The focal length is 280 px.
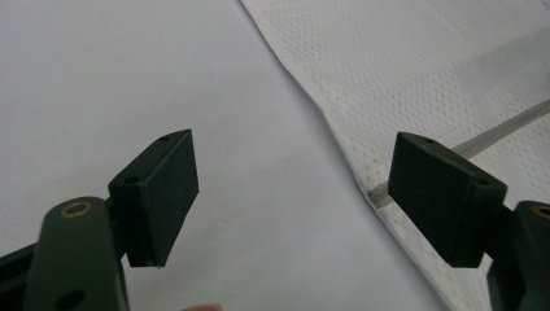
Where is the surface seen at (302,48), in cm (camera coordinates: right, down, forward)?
(2.2, -8.7, 22.7)

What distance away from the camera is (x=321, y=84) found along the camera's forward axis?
0.21 metres

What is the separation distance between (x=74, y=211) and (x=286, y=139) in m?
0.13

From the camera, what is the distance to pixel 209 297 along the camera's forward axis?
132mm

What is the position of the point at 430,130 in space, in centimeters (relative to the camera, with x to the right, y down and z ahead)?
(11.8, -2.0, 21.4)

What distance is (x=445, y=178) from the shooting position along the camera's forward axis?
0.08 m

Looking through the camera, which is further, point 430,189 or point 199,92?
point 199,92

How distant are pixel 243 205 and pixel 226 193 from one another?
0.038ft

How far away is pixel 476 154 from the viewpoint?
21.0cm

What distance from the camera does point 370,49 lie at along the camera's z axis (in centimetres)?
24.3

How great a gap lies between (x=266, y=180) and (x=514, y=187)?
0.18m

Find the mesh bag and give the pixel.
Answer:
(417, 58)

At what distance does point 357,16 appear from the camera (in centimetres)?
26.3

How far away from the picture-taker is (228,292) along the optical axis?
0.14m

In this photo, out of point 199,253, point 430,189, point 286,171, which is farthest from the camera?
point 286,171

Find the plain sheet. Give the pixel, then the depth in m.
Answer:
(131, 71), 0.183 m

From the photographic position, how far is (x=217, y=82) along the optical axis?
194mm

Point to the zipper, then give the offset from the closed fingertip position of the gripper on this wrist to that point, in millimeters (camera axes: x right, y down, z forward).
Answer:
(506, 126), offset (184, -27, 122)

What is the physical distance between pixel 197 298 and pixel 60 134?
11.6 cm

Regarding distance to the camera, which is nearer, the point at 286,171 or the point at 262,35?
the point at 286,171
